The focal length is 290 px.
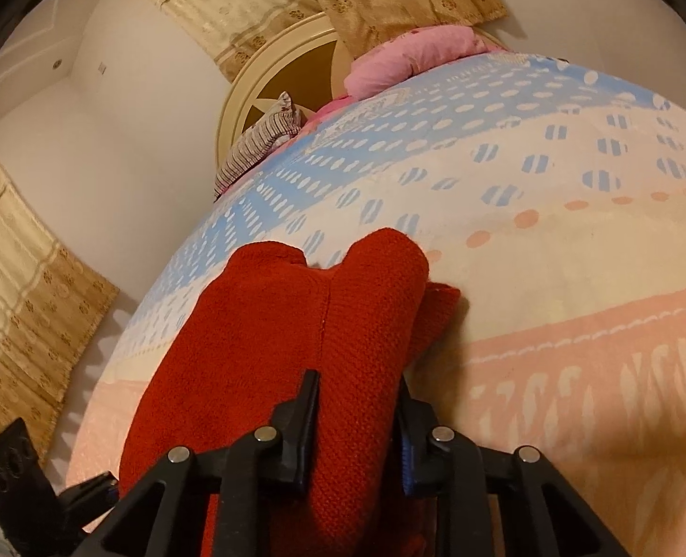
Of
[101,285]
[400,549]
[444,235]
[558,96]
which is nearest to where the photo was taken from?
[400,549]

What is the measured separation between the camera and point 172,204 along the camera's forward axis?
2.105m

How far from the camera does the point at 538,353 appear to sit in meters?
0.096

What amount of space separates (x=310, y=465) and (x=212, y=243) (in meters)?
0.675

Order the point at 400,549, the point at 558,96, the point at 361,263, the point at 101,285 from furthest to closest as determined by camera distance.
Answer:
the point at 101,285 > the point at 558,96 > the point at 361,263 > the point at 400,549

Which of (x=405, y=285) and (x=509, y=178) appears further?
(x=509, y=178)

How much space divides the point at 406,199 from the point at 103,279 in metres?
2.049

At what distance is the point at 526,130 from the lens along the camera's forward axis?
8.17 inches

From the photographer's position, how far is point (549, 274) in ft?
0.371

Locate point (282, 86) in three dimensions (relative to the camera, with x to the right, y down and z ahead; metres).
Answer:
(-0.343, -1.086, 1.357)

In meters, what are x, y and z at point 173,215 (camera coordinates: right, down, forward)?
(-1.399, -0.547, 2.099)

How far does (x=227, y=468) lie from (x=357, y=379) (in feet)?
0.157

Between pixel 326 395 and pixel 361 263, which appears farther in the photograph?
pixel 361 263

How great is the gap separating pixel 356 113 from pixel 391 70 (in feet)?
0.887

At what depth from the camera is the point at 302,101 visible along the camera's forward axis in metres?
1.416

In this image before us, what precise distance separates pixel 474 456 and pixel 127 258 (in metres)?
2.294

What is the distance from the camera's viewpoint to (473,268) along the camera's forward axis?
0.146 m

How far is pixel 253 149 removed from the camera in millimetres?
1388

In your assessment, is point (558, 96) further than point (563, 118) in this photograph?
Yes

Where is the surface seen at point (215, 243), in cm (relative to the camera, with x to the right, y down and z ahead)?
(-29.1, -8.4, 62.2)

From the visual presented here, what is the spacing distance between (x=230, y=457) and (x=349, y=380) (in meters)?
0.044

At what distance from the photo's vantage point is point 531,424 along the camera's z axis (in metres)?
0.081

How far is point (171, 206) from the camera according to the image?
2097 mm
